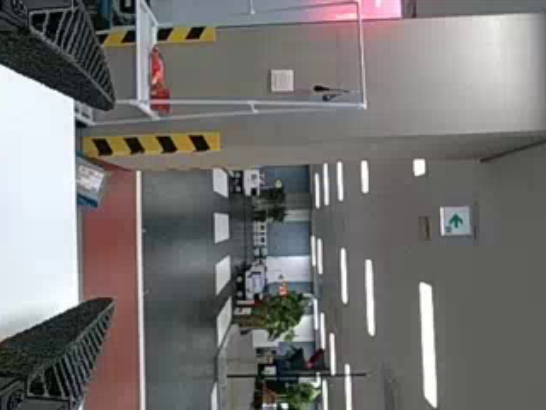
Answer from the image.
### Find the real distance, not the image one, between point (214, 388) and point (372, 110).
approximately 5410 millimetres

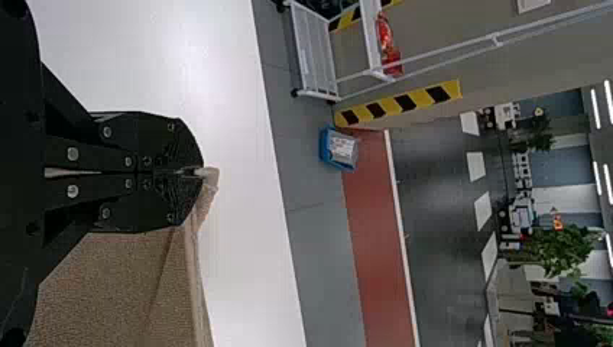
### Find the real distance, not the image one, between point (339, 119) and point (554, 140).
approximately 12556 millimetres

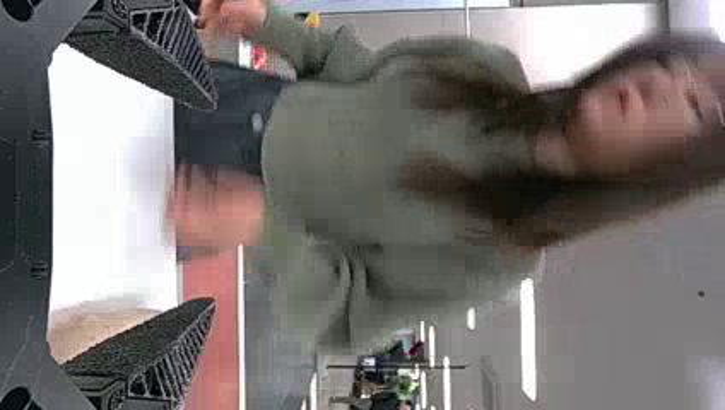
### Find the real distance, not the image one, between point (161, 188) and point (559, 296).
approximately 3511 millimetres

